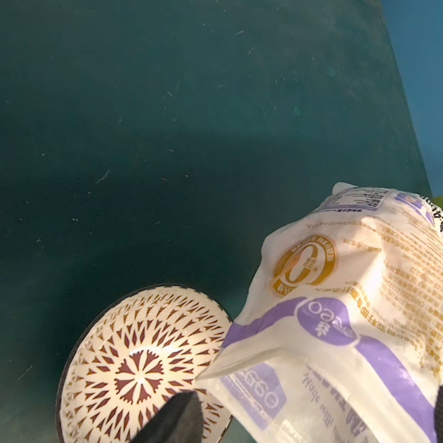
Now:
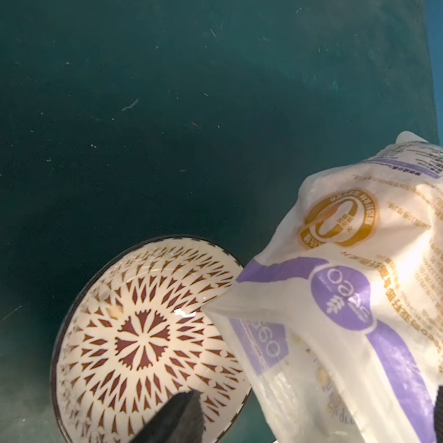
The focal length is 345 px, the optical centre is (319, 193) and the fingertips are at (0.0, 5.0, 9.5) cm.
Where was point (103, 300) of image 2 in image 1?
[98, 350]
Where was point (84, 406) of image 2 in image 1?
[92, 441]
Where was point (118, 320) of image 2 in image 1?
[114, 364]
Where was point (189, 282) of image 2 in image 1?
[173, 321]
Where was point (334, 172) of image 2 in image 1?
[289, 227]
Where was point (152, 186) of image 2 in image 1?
[131, 242]
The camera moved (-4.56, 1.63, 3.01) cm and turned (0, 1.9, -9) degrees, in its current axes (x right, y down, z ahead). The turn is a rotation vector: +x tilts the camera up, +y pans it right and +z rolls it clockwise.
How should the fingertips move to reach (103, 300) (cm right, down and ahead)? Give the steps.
Match in image 1: (98, 350)
Lens distortion: small
With the camera's turn undone = (98, 350) rotated by (0, -1.9, 9) degrees = (59, 315)
Disparity in x = 59 - 103 = -44 px
Pixels from centre = 59 - 319 = -260 px
Depth = (focal length · move right - pixels from centre · move ahead) / disparity = (345 · (-4.56) - (-260) · 3.01) / (-44) = (-1573.2 - (-782.6)) / (-44) = -790.6 / (-44) = 18.0 cm
Right of the camera ≈ -11.4 cm
Down from the camera ≈ 5.2 cm
From the fingertips = (right, down, depth) - fingertips = (-11.4, 5.2, 18.0) - (0.0, 5.0, 9.5) = (-11.4, 0.2, 8.5) cm
Would the fingertips close on that exact spot? no
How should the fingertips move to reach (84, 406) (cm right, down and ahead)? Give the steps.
Match in image 1: (92, 441)
Lens distortion: small
With the camera's turn undone = (92, 441) rotated by (0, -1.9, 9) degrees = (38, 407)
Disparity in x = 38 - 84 = -46 px
Pixels from centre = 38 - 319 = -281 px
Depth = (focal length · move right - pixels from centre · move ahead) / disparity = (345 · (-4.56) - (-281) · 3.01) / (-46) = (-1573.2 - (-845.81)) / (-46) = -727.39 / (-46) = 15.8 cm
Right of the camera ≈ -10.9 cm
Down from the camera ≈ 9.1 cm
From the fingertips = (right, down, depth) - fingertips = (-10.9, 9.1, 15.8) - (0.0, 5.0, 9.5) = (-10.9, 4.1, 6.3) cm
Would the fingertips close on that exact spot? no
